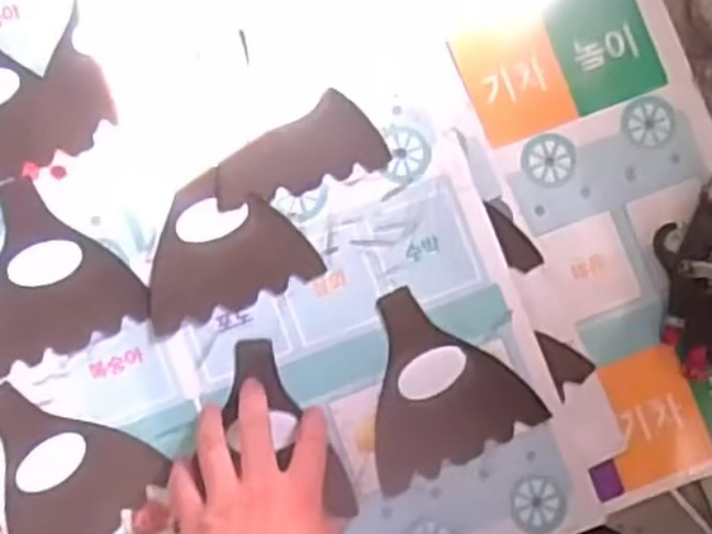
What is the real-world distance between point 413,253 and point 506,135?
10.9 cm

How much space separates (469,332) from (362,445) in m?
0.107

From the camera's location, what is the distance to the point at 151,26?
0.601 m

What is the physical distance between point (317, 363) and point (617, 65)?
30.4 centimetres

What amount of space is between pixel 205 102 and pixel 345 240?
0.138 metres

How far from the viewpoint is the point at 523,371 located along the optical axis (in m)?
0.609

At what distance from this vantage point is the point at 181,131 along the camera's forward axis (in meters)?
0.601

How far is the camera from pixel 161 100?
1.969 feet

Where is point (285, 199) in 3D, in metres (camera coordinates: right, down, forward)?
(-0.049, -0.047, 0.605)

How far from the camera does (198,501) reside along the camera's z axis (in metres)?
0.527

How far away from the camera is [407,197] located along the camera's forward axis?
2.005 ft

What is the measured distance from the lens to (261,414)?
1.833 feet

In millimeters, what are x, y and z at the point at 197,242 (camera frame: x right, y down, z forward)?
(-111, -17, 601)

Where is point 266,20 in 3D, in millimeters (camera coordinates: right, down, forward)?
(-63, -174, 607)

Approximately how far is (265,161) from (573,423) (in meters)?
0.280

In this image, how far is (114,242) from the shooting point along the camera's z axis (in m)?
0.599

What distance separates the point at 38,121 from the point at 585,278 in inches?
15.81

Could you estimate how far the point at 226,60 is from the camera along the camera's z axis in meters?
0.605
